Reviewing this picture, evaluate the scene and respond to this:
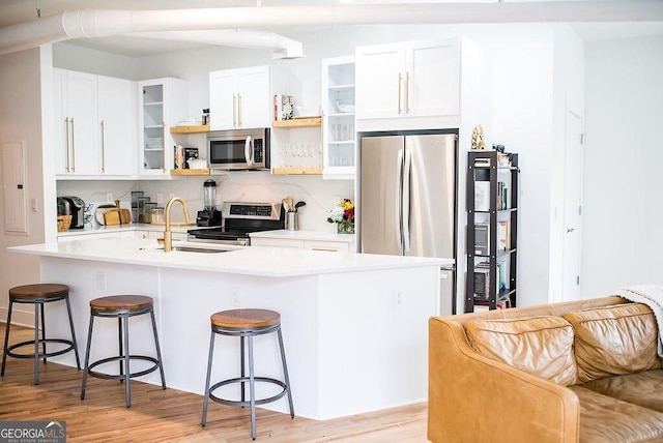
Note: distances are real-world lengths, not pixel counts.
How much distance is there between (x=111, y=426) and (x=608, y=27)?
5184mm

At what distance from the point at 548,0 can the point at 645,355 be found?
2894 mm

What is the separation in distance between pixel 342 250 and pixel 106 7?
2.81 m

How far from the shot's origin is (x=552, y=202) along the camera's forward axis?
546 centimetres

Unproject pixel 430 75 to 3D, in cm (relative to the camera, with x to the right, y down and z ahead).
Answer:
(78, -116, 507)

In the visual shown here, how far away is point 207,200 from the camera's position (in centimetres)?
691

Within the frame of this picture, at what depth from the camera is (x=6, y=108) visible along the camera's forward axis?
614cm

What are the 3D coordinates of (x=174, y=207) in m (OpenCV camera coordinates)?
(-1.80, -0.16, 7.36)

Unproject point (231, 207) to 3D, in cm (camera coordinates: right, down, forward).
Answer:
(-106, -15, 679)

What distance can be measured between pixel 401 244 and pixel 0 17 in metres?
3.72

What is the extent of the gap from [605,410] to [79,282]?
3.61 m

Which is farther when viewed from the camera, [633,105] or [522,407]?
[633,105]

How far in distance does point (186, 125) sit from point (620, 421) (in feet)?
17.1

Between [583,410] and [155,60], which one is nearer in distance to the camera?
[583,410]

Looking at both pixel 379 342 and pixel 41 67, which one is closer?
pixel 379 342

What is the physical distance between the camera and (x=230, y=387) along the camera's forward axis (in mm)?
3994

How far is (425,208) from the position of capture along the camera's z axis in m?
5.07

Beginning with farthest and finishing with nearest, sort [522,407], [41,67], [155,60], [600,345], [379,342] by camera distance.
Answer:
[155,60], [41,67], [379,342], [600,345], [522,407]

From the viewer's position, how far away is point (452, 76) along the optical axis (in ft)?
16.3

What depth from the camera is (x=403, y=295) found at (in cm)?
391

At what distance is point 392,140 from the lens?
5.16 m

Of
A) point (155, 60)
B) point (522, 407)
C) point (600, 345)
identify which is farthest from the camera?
point (155, 60)

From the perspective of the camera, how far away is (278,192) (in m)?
6.62
